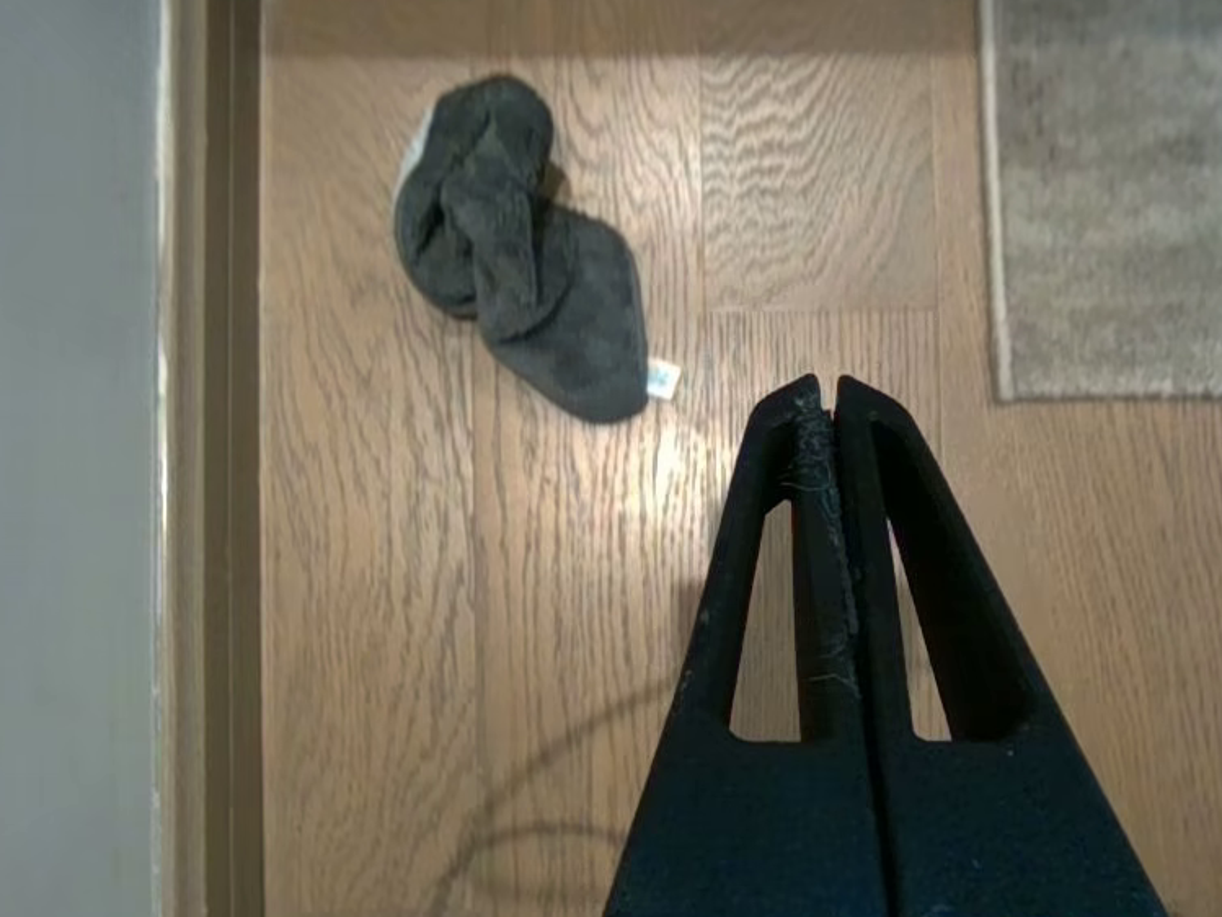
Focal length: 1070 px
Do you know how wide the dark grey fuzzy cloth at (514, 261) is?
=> 94 millimeters
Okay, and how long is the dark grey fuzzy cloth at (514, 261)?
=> 178 millimeters
